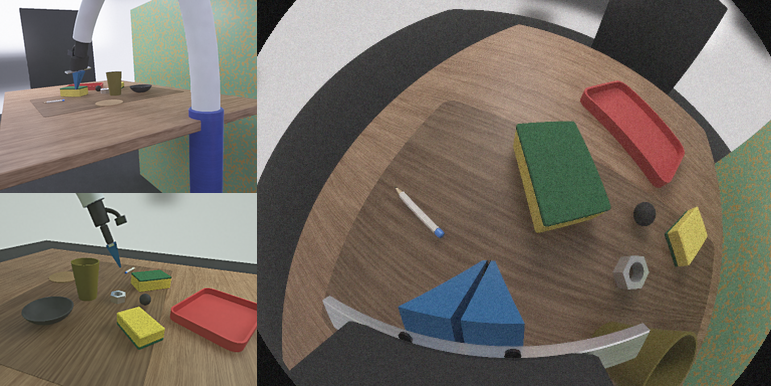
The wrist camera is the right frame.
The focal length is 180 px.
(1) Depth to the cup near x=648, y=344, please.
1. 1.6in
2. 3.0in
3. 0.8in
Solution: 2
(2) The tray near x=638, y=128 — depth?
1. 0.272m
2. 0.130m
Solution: 1
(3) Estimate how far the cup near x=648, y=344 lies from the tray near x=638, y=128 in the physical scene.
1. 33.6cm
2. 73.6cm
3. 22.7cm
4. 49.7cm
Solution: 1
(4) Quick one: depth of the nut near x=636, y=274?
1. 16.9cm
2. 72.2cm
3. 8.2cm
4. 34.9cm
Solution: 1
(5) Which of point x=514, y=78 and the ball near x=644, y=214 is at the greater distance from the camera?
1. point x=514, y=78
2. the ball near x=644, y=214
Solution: 1
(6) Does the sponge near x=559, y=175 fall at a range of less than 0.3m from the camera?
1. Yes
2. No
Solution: 1
